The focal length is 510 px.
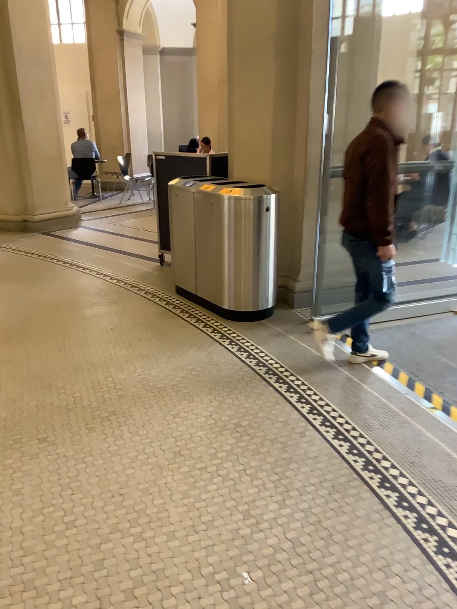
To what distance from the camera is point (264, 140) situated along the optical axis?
13.4 ft

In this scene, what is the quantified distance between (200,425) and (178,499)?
1.79 ft

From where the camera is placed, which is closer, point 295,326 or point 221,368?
point 221,368

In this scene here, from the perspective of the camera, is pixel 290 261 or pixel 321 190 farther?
pixel 290 261

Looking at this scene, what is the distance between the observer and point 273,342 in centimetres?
360

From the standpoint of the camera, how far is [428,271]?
4.65 meters

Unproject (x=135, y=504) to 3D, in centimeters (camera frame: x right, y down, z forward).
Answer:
(-39, 84, 210)

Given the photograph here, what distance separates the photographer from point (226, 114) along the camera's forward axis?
447 cm

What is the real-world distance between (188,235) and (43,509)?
251 cm

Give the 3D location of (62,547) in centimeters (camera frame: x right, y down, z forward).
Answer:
(-63, 91, 189)

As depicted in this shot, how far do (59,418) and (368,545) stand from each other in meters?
1.66

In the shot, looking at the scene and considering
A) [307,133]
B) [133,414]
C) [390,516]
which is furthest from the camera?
[307,133]

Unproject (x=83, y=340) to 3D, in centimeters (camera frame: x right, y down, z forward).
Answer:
(-105, 27, 366)

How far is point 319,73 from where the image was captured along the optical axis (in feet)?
12.3

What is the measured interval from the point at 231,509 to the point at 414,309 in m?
2.67

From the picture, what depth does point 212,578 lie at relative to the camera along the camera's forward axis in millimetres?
1761

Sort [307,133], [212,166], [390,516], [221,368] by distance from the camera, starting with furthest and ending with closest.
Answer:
[212,166], [307,133], [221,368], [390,516]

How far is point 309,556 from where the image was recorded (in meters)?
1.84

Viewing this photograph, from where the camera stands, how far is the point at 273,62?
12.6 ft

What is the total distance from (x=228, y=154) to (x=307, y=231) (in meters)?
1.09

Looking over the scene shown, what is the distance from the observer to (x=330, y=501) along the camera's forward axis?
83.0 inches

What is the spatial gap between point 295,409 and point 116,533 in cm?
118

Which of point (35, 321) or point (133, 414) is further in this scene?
point (35, 321)
